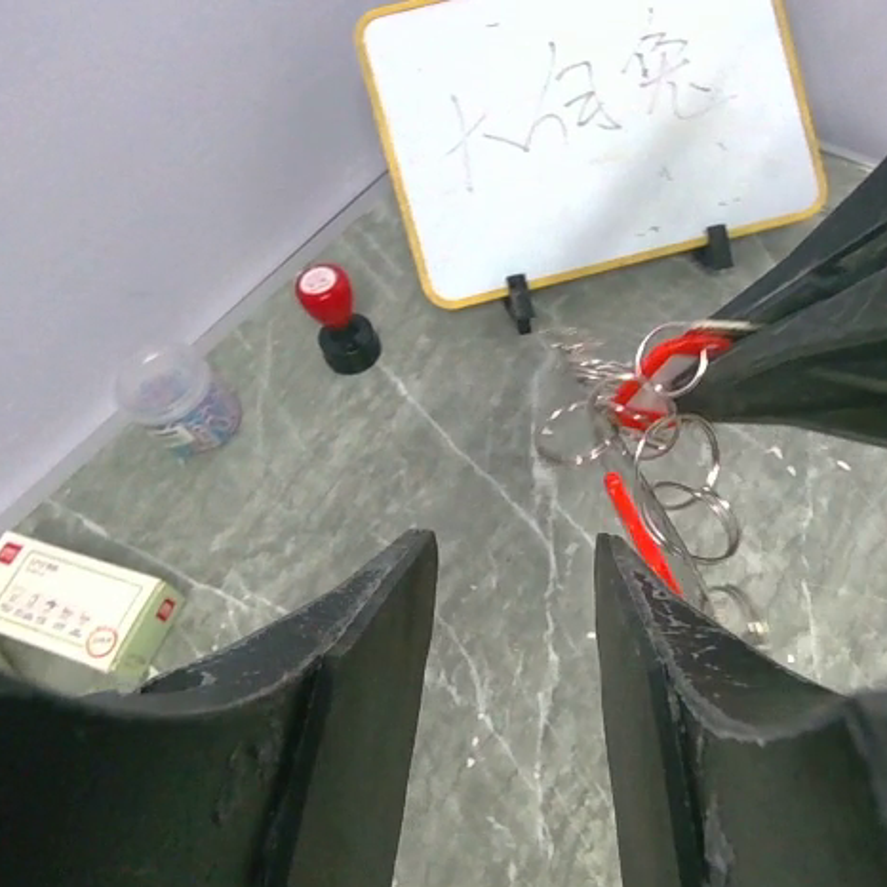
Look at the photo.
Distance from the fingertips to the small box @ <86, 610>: thirty-eight centimetres.
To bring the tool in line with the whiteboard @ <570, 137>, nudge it right.
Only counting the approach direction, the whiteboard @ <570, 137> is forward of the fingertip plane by forty-three centimetres.
